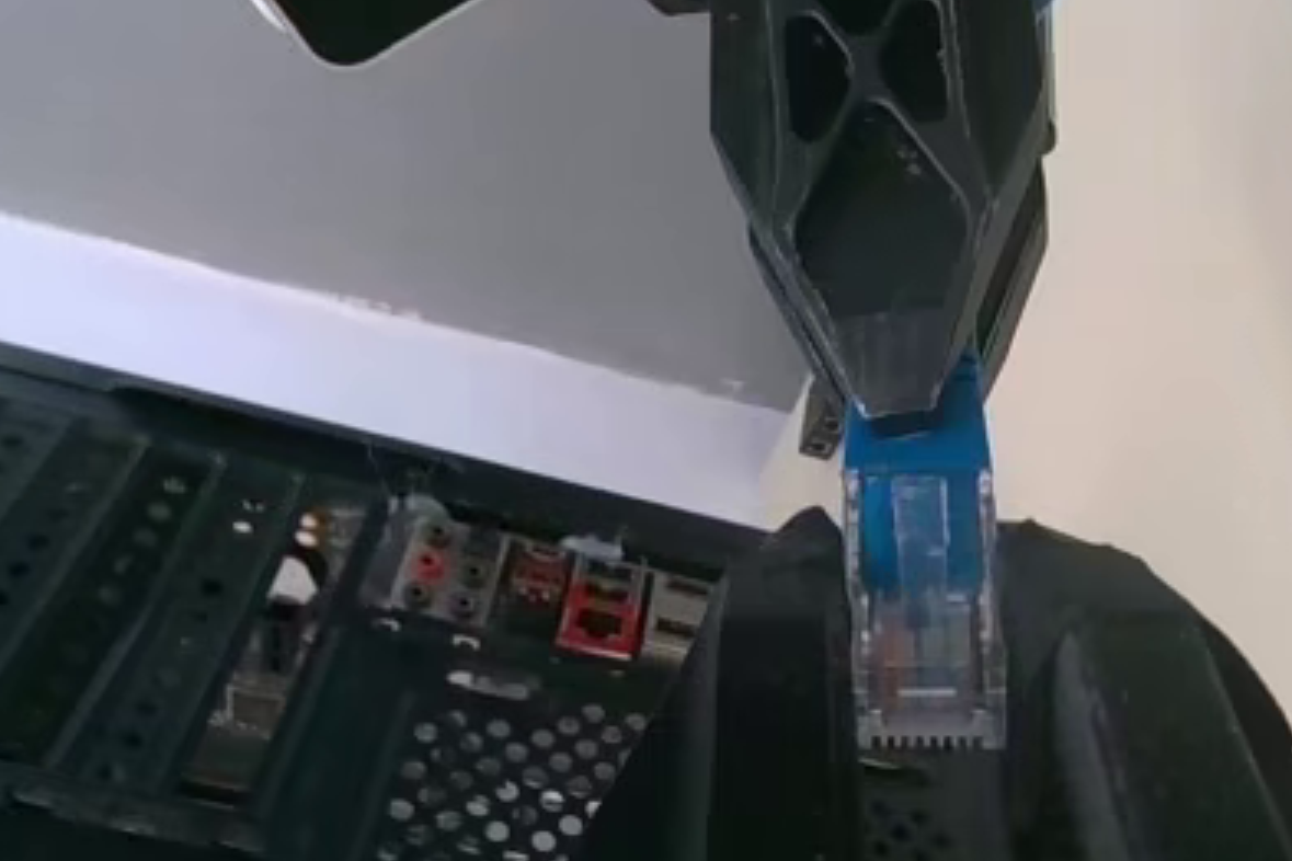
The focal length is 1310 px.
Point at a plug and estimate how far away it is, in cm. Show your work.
Position in the image: (922, 599)
Edge pixels: (916, 424), (932, 746)
Span in the image = √((932 − 916)² + (746 − 424)²) = 322 px
Physical span ≈ 2.3 cm
Depth = focal length × physical span / span in the image = 1310 × 2.3 / 322 = 9.4 cm
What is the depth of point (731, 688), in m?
0.075
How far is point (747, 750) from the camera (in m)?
0.069
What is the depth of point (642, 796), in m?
0.069
